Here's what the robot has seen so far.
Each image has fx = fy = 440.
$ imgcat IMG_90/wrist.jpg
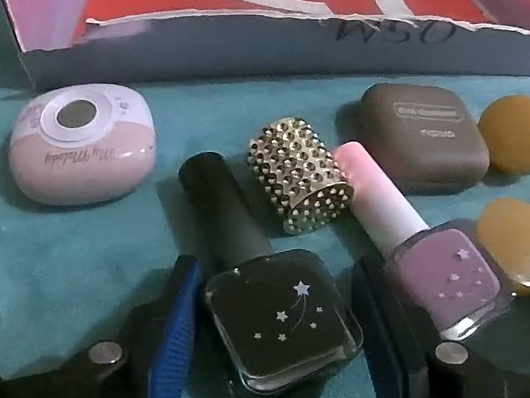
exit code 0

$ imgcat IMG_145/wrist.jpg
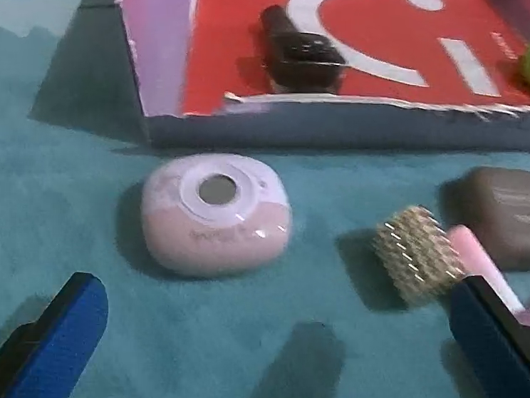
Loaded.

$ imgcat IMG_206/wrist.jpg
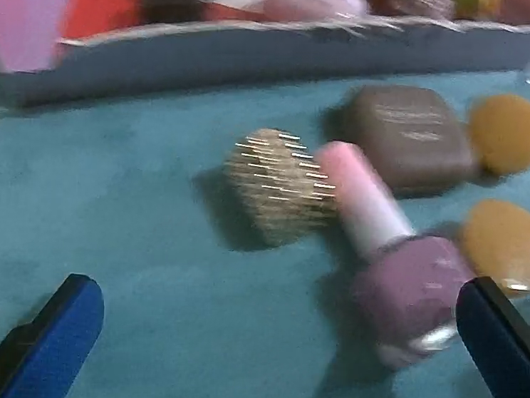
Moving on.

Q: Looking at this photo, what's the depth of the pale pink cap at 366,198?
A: It's roughly 0.139 m from the lens.
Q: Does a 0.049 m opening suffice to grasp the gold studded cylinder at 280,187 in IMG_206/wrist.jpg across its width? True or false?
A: true
